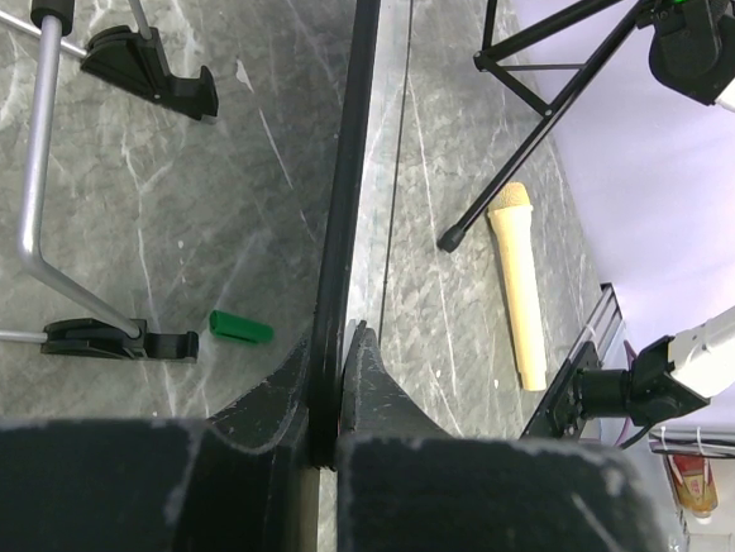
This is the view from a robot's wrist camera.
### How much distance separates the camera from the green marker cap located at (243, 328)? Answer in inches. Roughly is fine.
12 inches

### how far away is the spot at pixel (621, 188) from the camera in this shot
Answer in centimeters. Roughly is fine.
82 centimeters

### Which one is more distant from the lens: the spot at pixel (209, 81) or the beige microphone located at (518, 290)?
the beige microphone located at (518, 290)

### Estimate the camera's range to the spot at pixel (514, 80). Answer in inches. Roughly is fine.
20 inches

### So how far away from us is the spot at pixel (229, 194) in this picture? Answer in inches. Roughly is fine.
12 inches

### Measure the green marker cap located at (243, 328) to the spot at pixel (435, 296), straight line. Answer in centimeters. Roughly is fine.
22 centimeters

